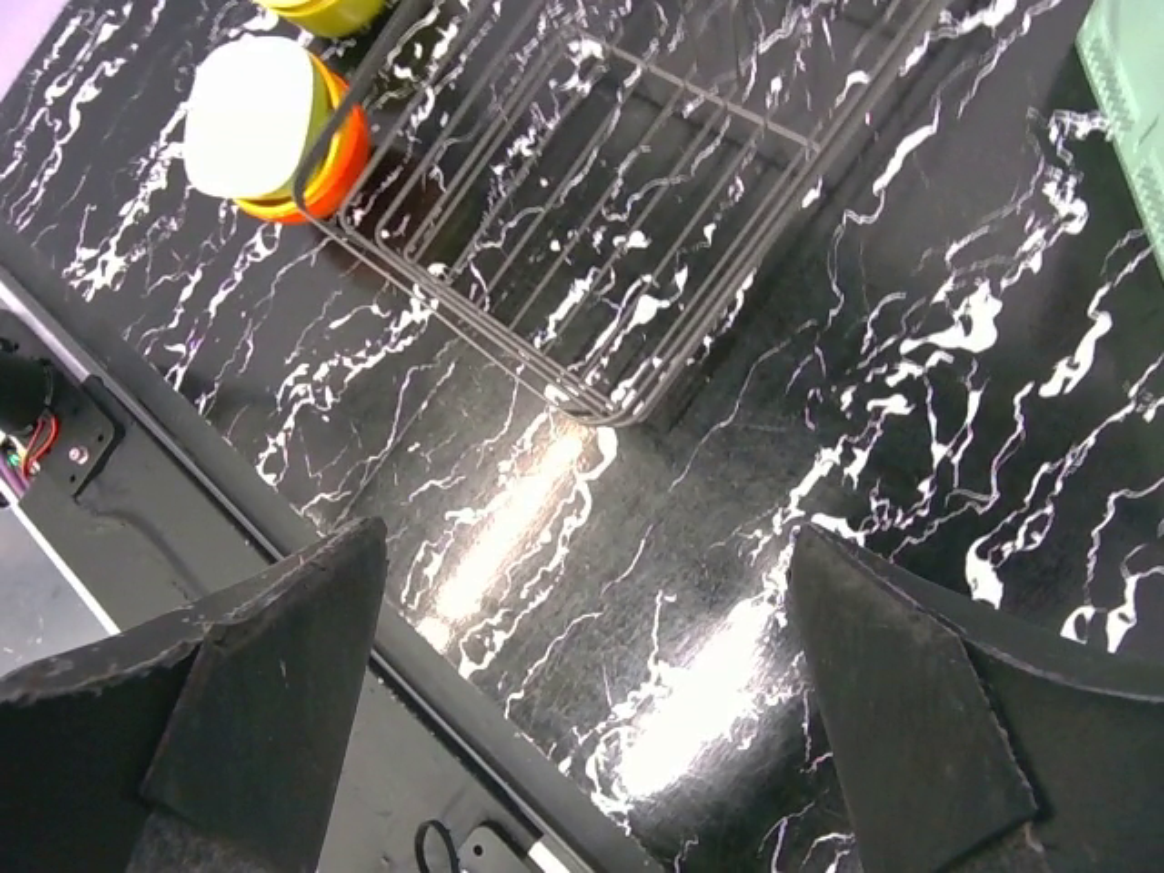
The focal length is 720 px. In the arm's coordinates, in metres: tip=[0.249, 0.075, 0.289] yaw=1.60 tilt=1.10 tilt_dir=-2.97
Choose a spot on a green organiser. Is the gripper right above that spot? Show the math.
Green organiser: pixel (1121, 35)
Where the gripper would land: (720, 573)
Error right in the image ~ 0.222 m
Error up in the image ~ 0.266 m
Image right, in the arm's axes = (cos(yaw), sin(yaw)) = (cos(1.60), sin(1.60)) = (-0.029, 1.000)
Image up, in the arm's axes = (-sin(yaw), cos(yaw)) = (-1.000, -0.029)
Move = error right * image right + error up * image up = 0.222 * (-0.029, 1.000) + 0.266 * (-1.000, -0.029) = (-0.272, 0.214) m
Target = tip + move = (0.249, 0.075) + (-0.272, 0.214) = (-0.023, 0.289) m
Length of the move = sqrt((-0.272)**2 + 0.214**2) = 0.346 m
Lined up (within 0.02 m)? 0.346 >= 0.02, so no
